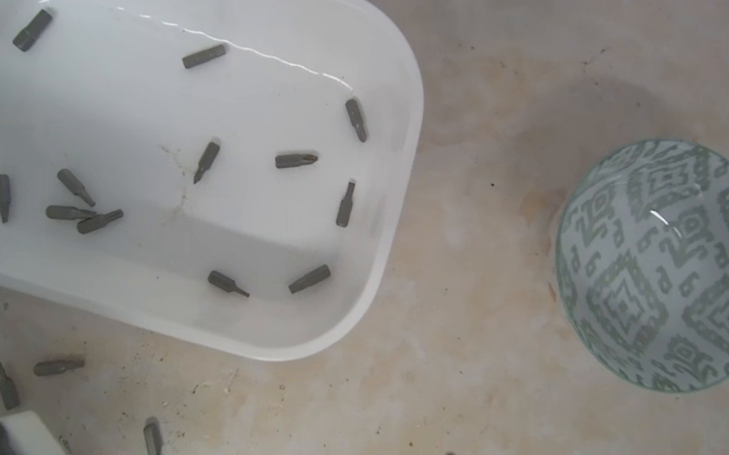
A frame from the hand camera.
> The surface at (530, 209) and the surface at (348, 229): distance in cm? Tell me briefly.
Looks like 11.4 centimeters.
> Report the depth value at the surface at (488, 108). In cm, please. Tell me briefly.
It's 28.8 centimeters away.
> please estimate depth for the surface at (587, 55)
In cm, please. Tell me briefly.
About 29.8 centimeters from the camera.
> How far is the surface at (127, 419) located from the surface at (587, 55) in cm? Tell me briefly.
About 34.5 centimeters apart.
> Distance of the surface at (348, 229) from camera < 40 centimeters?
Yes.
